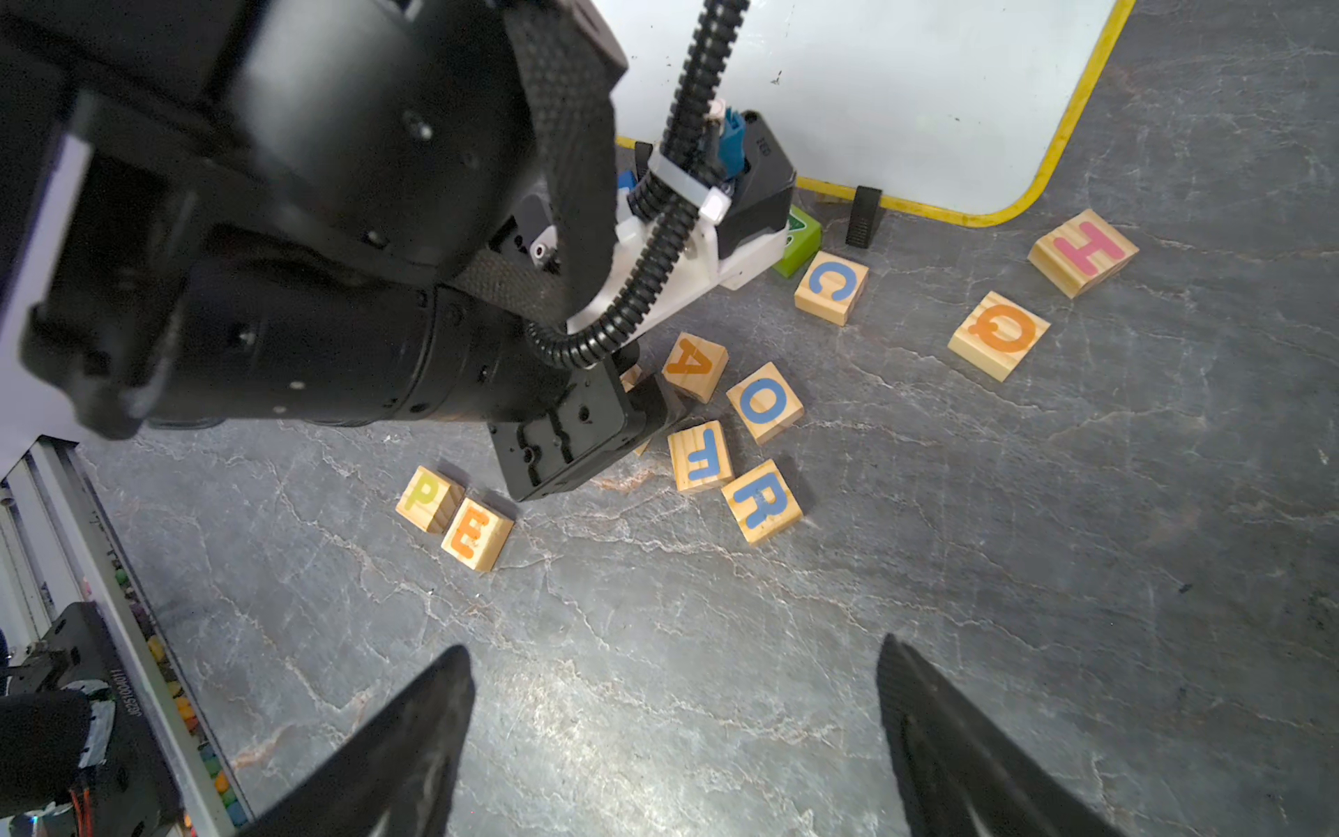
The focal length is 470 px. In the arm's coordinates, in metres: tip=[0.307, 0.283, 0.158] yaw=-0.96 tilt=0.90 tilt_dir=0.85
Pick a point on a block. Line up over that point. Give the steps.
Block: pixel (1001, 333)
Spot straight below the gripper: (758, 645)
Gap right in the picture ≈ 0.124 m
Gap up in the picture ≈ 0.130 m
Picture right, in the arm's axes = (cos(yaw), sin(yaw)) = (cos(-0.96), sin(-0.96)) = (0.574, -0.819)
Picture up, in the arm's axes = (-sin(yaw), cos(yaw)) = (0.819, 0.574)
Move = gap right * picture right + gap up * picture up = 0.124 * (0.574, -0.819) + 0.130 * (0.819, 0.574) = (0.178, -0.027) m
Goal = tip + move = (0.307, 0.283) + (0.178, -0.027) = (0.485, 0.256) m
Distance to move = sqrt(0.178^2 + (-0.027)^2) = 0.180 m
Lined up before moving (within 0.02 m)? 0.180 >= 0.02, so no
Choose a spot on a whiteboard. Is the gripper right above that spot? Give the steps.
Whiteboard: pixel (909, 97)
Spot straight below the gripper: (758, 645)
Gap right in the picture ≈ 0.092 m
Gap up in the picture ≈ 0.224 m
Picture right, in the arm's axes = (cos(yaw), sin(yaw)) = (cos(-0.96), sin(-0.96)) = (0.574, -0.819)
Picture up, in the arm's axes = (-sin(yaw), cos(yaw)) = (0.819, 0.574)
Move = gap right * picture right + gap up * picture up = 0.092 * (0.574, -0.819) + 0.224 * (0.819, 0.574) = (0.236, 0.053) m
Goal = tip + move = (0.307, 0.283) + (0.236, 0.053) = (0.543, 0.336) m
Distance to move = sqrt(0.236^2 + 0.053^2) = 0.242 m
Lined up (within 0.02 m)? 0.242 >= 0.02, so no
